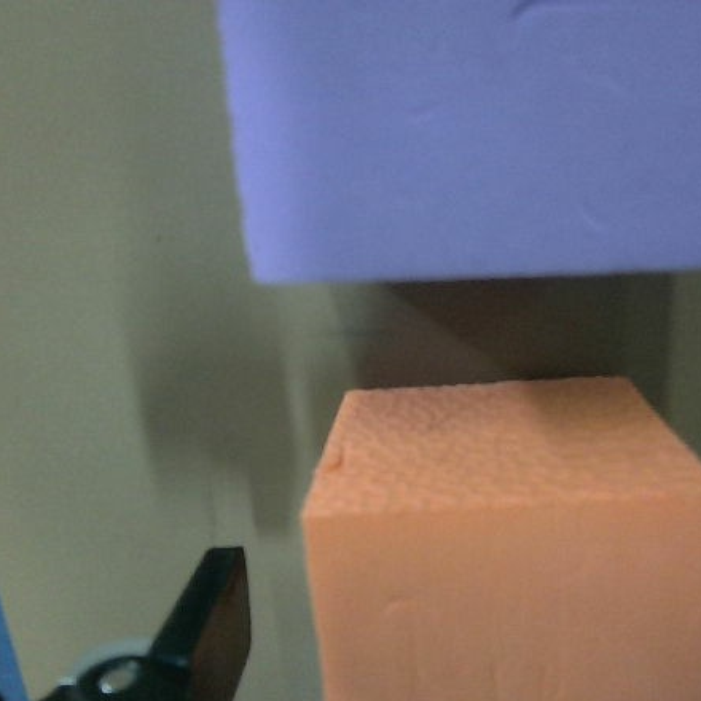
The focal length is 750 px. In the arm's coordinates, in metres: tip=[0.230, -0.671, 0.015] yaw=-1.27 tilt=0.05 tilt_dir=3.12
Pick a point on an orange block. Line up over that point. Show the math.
Orange block: at (515, 544)
Going straight down, the gripper lands at: (471, 561)
Offset right in the picture ≈ 0.004 m
Offset up in the picture ≈ 0.028 m
Picture right, in the arm's axes = (cos(yaw), sin(yaw)) = (cos(-1.27), sin(-1.27)) = (0.296, -0.955)
Picture up, in the arm's axes = (-sin(yaw), cos(yaw)) = (0.955, 0.296)
Move = offset right · picture right + offset up · picture up = 0.004 · (0.296, -0.955) + 0.028 · (0.955, 0.296) = (0.028, 0.004) m
New position = tip + move = (0.230, -0.671) + (0.028, 0.004) = (0.258, -0.667) m
Distance to move = √(0.028² + 0.004²) = 0.028 m
Lined up to begin with (within 0.02 m)? 0.028 ≥ 0.02, so no
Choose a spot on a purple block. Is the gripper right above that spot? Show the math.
Purple block: at (493, 137)
Going straight down, the gripper lands at: (471, 561)
Offset right in the picture ≈ 0.001 m
Offset up in the picture ≈ 0.082 m
Picture right, in the arm's axes = (cos(yaw), sin(yaw)) = (cos(-1.27), sin(-1.27)) = (0.296, -0.955)
Picture up, in the arm's axes = (-sin(yaw), cos(yaw)) = (0.955, 0.296)
Move = offset right · picture right + offset up · picture up = 0.001 · (0.296, -0.955) + 0.082 · (0.955, 0.296) = (0.079, 0.023) m
New position = tip + move = (0.230, -0.671) + (0.079, 0.023) = (0.309, -0.648) m
Distance to move = √(0.079² + 0.023²) = 0.082 m
Lined up (within 0.02 m)? 0.082 ≥ 0.02, so no
